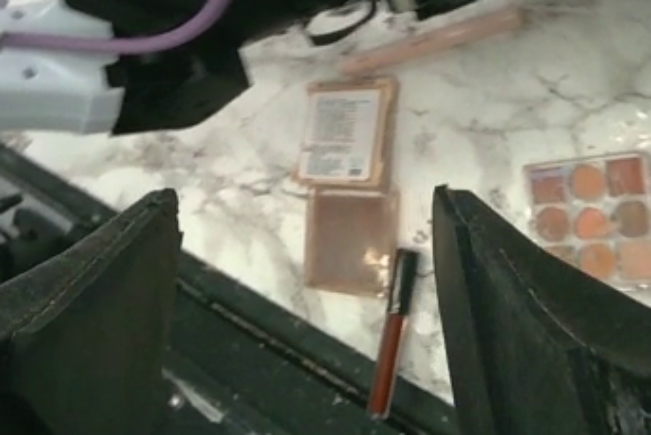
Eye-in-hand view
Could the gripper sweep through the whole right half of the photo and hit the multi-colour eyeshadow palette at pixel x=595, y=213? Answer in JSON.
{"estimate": "yes"}
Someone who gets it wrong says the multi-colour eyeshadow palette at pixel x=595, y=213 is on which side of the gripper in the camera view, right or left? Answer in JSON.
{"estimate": "left"}
